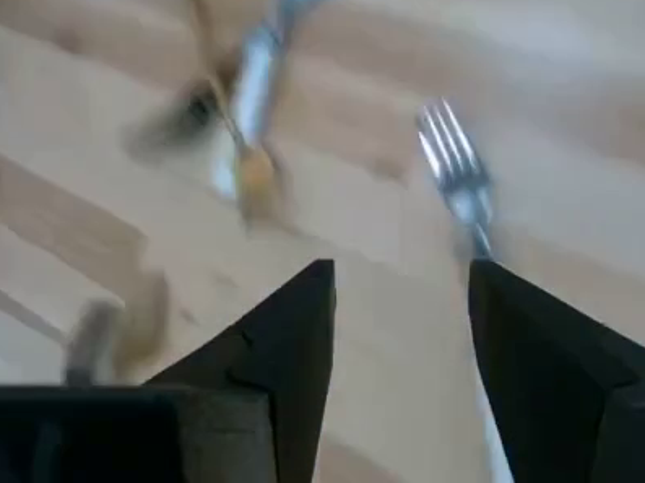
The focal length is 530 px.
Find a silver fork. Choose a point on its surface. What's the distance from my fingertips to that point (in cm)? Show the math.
Where the fingertips would meet: pixel (407, 283), depth ≈ 10.9 cm
Silver fork: pixel (458, 179), depth ≈ 26.0 cm
Forward = object depth - fingertip depth = 26.0 - 10.9 = 15.1 cm
Right of the fingertips ≈ 4.0 cm
Down from the fingertips ≈ -2.5 cm
Distance = √(forward² + right² + down²) = √(15.1² + 4.0² + (-2.5)²) = 15.8 cm
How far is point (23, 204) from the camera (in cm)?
37.2
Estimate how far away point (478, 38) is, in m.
0.26
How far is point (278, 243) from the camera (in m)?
0.29
